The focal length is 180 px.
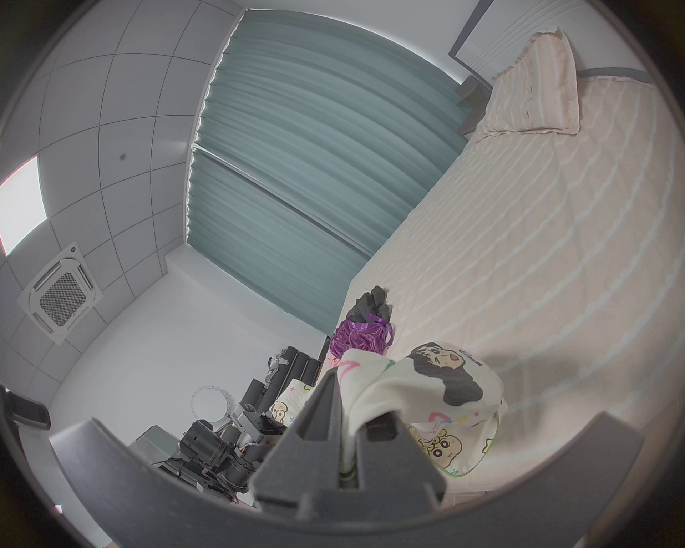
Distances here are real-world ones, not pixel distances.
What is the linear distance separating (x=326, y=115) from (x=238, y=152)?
1006mm

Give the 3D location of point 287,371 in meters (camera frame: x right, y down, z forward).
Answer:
(-0.719, 1.265, 2.197)

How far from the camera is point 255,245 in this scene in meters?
2.196

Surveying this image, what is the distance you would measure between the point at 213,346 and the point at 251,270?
1212 millimetres

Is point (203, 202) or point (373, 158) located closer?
point (373, 158)

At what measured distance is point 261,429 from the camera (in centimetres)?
18.5

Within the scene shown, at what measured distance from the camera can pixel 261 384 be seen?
1935 millimetres

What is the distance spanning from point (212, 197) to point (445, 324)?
8.685ft

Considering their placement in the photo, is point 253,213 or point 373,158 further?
point 253,213

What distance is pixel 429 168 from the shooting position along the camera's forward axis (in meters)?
1.312

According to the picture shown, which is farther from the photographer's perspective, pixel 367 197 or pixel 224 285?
pixel 224 285

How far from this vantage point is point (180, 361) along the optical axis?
1779 mm

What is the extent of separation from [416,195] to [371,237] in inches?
22.92

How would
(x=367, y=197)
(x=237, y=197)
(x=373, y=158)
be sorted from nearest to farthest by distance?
(x=373, y=158)
(x=367, y=197)
(x=237, y=197)

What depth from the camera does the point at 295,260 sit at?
219.1 centimetres

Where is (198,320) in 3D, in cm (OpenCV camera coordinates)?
(-207.8, 67.1, 221.5)

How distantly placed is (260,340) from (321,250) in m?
1.682

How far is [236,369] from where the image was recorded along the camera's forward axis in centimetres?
213.9

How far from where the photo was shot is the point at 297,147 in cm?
144.7

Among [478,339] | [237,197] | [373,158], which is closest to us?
[478,339]

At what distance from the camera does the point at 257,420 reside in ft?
0.659

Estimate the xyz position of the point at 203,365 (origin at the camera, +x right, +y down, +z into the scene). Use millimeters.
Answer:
(-1835, 1201, 1927)

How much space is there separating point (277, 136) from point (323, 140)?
1.477ft
